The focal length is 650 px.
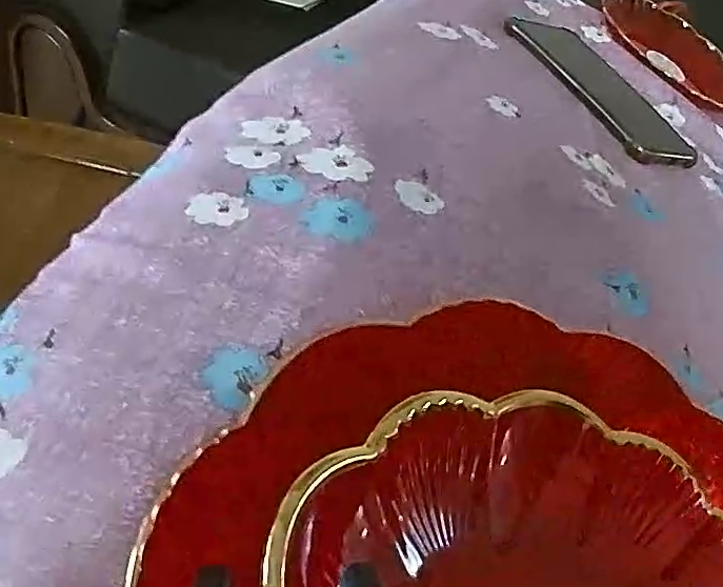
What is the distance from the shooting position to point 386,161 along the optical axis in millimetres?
261

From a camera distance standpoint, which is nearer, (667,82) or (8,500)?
(8,500)

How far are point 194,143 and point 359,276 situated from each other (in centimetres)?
9.0

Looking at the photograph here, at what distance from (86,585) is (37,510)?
0.02 meters

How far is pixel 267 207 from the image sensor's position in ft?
0.73

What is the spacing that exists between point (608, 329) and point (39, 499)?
221 mm

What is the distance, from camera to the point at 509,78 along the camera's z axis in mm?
382

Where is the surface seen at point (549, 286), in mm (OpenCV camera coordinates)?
(77, -5, 257)

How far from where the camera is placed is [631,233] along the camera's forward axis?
1.042 ft

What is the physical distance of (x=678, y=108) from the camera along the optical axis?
18.71 inches

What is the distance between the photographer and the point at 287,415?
133mm

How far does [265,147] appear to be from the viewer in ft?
0.81

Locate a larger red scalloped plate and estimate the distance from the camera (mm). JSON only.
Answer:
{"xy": [228, 485], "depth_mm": 118}

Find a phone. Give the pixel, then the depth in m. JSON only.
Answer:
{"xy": [602, 90], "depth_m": 0.423}

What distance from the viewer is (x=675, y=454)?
0.17m

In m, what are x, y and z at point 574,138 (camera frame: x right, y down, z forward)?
(0.125, -0.094, 0.362)

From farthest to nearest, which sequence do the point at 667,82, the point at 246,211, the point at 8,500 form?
the point at 667,82 > the point at 246,211 > the point at 8,500

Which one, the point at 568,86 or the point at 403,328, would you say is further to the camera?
the point at 568,86

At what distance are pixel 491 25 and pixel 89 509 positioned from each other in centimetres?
41.8
